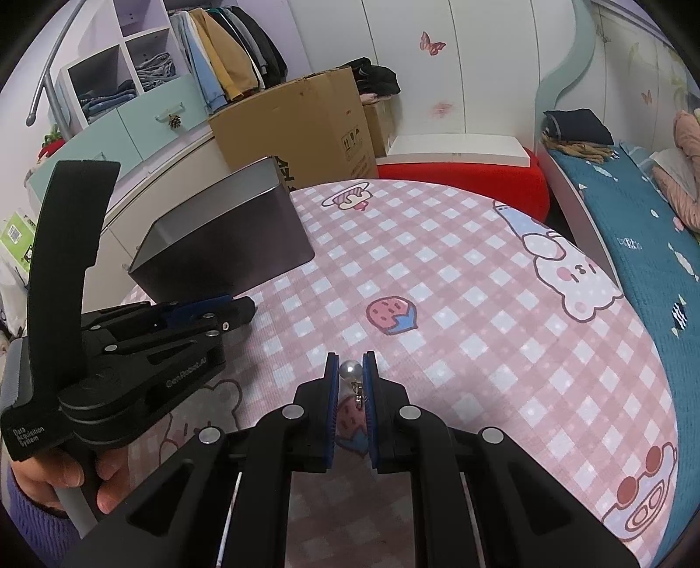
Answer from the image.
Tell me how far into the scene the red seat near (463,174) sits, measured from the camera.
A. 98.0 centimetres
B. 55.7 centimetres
A. 98.0 centimetres

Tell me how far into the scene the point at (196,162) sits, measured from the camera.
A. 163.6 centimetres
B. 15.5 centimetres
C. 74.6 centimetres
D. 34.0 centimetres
C. 74.6 centimetres

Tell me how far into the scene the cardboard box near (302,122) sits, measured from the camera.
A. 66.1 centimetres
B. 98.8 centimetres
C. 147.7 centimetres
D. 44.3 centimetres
A. 66.1 centimetres

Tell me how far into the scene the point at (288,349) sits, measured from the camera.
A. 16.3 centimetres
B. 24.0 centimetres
A. 16.3 centimetres

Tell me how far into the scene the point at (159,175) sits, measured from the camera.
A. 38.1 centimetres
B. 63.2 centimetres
B. 63.2 centimetres

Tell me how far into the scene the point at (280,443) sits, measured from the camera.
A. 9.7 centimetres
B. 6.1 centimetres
B. 6.1 centimetres

